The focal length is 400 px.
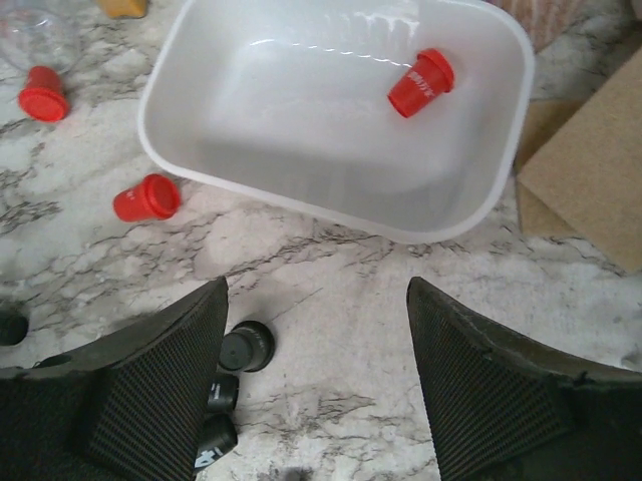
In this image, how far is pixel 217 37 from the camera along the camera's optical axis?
314 millimetres

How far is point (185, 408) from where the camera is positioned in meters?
0.10

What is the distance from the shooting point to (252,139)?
1.057 ft

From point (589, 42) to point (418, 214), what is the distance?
0.614ft

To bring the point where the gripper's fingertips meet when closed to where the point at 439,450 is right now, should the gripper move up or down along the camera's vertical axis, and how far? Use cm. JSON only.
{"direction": "down", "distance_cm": 4.0}

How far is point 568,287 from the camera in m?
0.26

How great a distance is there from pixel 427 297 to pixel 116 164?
0.32 meters

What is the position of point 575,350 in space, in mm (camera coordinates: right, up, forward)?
(166, -71, 256)

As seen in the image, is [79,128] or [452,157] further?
[79,128]

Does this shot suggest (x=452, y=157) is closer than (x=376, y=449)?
No

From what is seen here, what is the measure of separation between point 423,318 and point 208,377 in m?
0.07

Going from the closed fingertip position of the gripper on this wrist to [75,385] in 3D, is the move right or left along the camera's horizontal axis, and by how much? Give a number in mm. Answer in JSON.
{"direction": "left", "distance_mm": 30}

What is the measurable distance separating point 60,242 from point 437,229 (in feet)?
1.03

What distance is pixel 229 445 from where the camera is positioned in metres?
0.26

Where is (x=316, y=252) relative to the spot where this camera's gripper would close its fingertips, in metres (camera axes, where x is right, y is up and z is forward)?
(0.001, 0.011, 0.149)

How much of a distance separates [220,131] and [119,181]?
99 millimetres

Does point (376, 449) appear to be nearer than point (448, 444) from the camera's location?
No

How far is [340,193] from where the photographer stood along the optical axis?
0.30 m

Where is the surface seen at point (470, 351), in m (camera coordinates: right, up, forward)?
(0.032, -0.024, 0.085)

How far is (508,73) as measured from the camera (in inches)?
9.99

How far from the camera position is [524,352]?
7.9 centimetres

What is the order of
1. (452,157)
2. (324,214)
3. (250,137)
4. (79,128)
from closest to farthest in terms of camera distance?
(324,214), (452,157), (250,137), (79,128)

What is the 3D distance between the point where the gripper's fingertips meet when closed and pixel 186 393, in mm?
60

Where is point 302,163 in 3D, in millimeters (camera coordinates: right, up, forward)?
(-16, 62, 311)

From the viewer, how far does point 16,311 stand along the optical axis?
33.0cm

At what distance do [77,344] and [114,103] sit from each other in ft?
0.70

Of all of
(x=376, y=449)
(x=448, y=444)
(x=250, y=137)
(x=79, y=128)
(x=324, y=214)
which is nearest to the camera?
(x=448, y=444)
